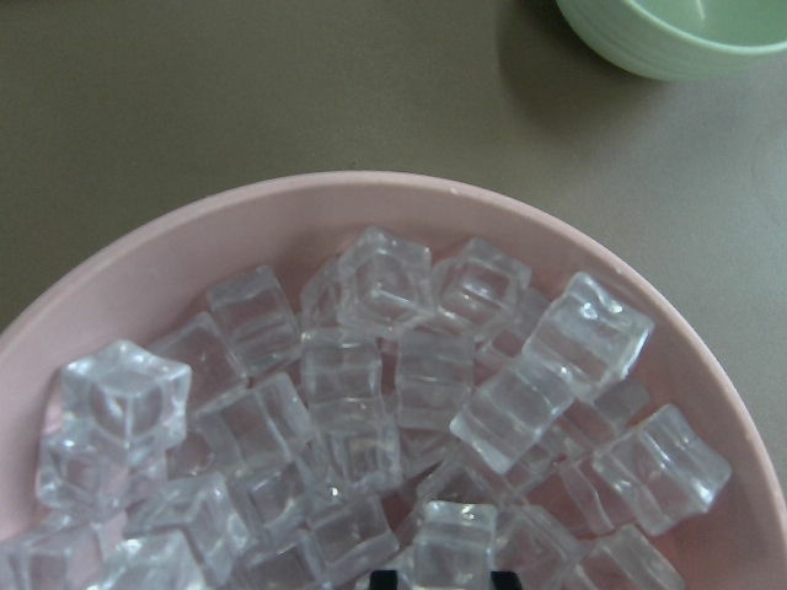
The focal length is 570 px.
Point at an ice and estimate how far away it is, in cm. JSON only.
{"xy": [124, 393], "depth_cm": 14.3}
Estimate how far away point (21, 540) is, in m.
0.140
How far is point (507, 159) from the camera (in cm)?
25.8
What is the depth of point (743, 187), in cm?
27.9
